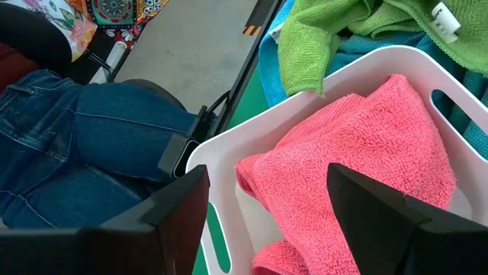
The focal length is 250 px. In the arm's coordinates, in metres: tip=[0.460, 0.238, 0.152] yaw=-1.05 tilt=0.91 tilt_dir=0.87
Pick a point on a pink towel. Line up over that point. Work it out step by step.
Pink towel: at (358, 145)
Spot straight below the gripper: (303, 211)
Offset right in the picture: about 0.043 m
Offset up in the picture: about 0.040 m
Picture right, in the arm's axes = (cos(yaw), sin(yaw)) = (cos(-1.05), sin(-1.05)) = (0.498, -0.867)
Picture up, in the arm's axes = (-sin(yaw), cos(yaw)) = (0.867, 0.498)
Move = offset right * picture right + offset up * picture up = 0.043 * (0.498, -0.867) + 0.040 * (0.867, 0.498) = (0.056, -0.017) m
Target = tip + move = (0.460, 0.238) + (0.056, -0.017) = (0.516, 0.221) m
Distance to move = sqrt(0.056^2 + (-0.017)^2) = 0.059 m
Lined up to begin with (within 0.02 m)? 0.059 >= 0.02, so no
